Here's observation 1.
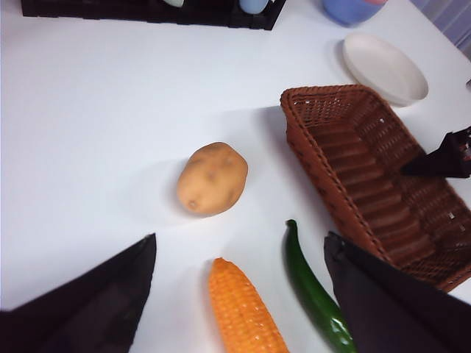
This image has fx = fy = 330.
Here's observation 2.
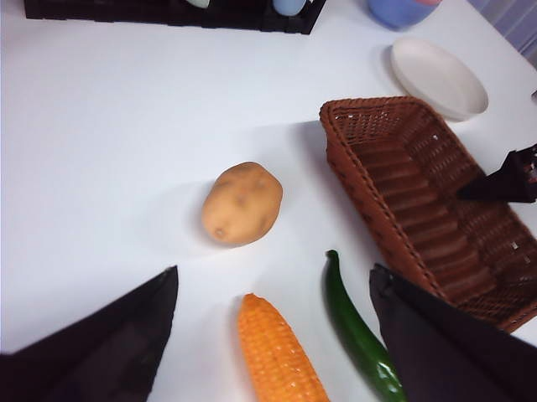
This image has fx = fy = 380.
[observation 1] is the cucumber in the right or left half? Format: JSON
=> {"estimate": "right"}
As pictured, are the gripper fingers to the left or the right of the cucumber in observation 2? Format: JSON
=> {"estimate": "left"}
